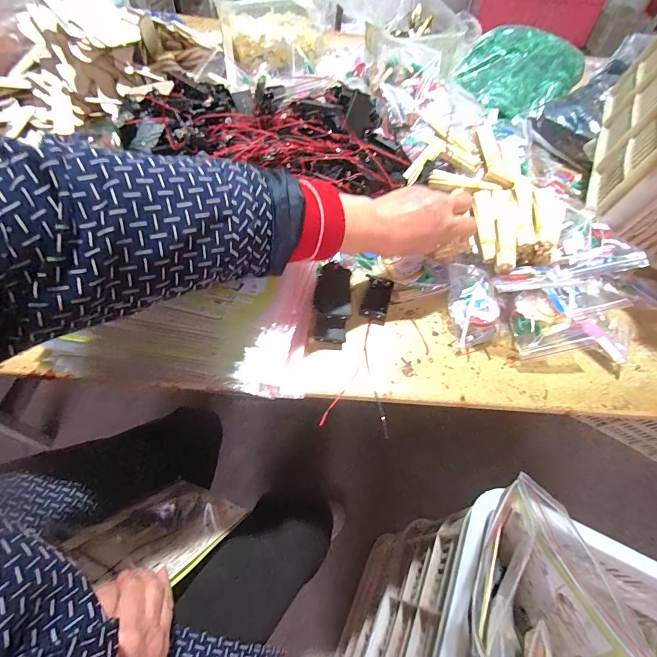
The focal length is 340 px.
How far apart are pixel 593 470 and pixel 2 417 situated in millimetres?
1542

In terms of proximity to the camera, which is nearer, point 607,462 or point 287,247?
point 287,247

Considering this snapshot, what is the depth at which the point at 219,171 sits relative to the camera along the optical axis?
0.25m

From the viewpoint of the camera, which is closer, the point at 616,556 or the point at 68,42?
the point at 616,556

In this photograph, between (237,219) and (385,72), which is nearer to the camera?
(237,219)

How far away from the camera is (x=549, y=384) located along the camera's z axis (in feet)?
1.22

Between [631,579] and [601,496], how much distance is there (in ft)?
2.14

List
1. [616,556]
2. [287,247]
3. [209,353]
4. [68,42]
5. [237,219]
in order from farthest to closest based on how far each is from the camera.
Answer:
[68,42] → [616,556] → [209,353] → [287,247] → [237,219]

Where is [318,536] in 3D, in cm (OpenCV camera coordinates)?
(-1.4, 28.6, 46.9)

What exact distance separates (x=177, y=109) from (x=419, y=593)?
773mm

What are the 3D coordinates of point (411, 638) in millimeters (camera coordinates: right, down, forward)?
(104, 389, 427)

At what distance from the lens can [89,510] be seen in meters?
0.43

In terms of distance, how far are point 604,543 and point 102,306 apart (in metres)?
0.55

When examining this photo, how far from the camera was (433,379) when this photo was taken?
366mm

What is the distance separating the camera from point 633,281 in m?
0.44

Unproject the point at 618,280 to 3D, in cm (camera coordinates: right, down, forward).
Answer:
(36.7, -6.1, 43.1)

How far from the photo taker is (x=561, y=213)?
0.45 m

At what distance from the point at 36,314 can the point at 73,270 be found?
0.104 ft

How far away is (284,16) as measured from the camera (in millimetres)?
757

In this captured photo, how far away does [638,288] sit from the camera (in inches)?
17.09

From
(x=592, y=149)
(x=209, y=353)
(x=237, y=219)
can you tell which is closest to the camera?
(x=237, y=219)

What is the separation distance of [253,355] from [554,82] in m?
0.83

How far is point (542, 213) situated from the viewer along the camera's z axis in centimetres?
44.9
